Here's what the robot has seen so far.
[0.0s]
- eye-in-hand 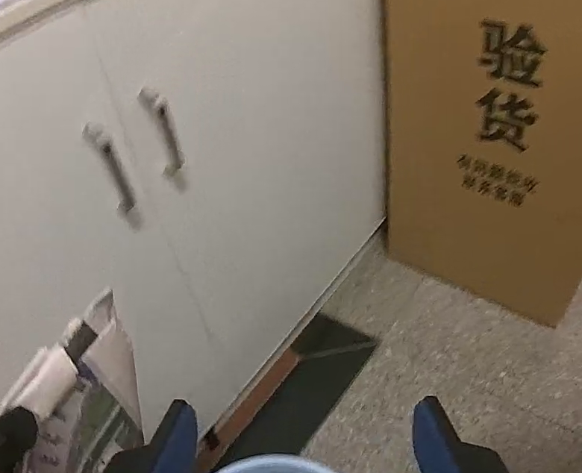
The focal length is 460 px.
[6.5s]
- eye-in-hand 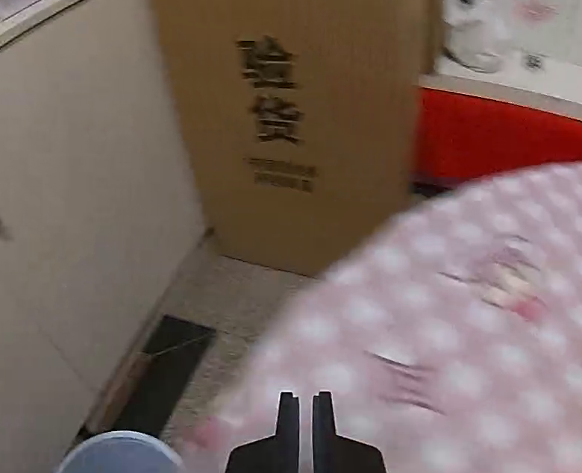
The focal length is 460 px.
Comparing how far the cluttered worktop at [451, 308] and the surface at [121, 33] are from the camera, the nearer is the cluttered worktop at [451, 308].
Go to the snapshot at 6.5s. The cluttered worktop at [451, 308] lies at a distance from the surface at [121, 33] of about 766 mm.
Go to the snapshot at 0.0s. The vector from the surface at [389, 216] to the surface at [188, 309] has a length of 549 mm.
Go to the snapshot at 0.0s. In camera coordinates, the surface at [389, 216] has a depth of 994 mm.
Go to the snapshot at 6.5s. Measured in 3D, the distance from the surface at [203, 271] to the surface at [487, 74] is 890 mm.
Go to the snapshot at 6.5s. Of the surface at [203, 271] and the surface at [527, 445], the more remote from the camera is the surface at [203, 271].
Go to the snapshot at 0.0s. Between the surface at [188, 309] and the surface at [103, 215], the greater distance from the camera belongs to the surface at [188, 309].
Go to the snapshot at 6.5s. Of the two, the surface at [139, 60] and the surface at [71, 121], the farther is the surface at [139, 60].
